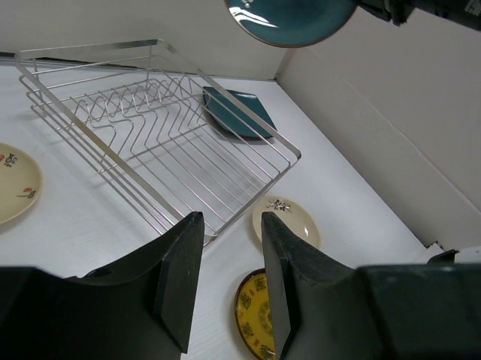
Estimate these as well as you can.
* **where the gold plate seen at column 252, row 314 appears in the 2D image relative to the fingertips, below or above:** below
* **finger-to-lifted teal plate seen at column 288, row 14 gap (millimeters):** 366
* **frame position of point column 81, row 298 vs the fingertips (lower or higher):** lower
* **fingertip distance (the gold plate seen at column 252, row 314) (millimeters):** 327
